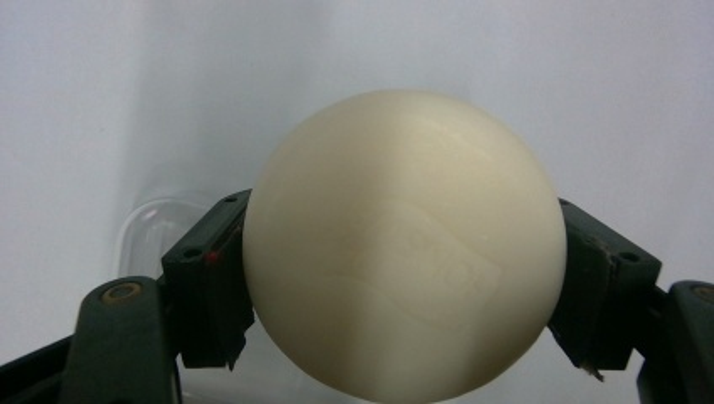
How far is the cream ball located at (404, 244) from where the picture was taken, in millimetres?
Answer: 67 mm
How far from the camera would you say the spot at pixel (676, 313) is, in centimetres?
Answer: 6.1 cm
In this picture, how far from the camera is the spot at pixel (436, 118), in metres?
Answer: 0.068 m
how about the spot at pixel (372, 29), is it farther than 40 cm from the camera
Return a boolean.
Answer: false
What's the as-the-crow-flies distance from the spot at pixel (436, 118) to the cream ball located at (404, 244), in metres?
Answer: 0.024 m
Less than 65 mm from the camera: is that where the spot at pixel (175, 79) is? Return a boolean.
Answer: false
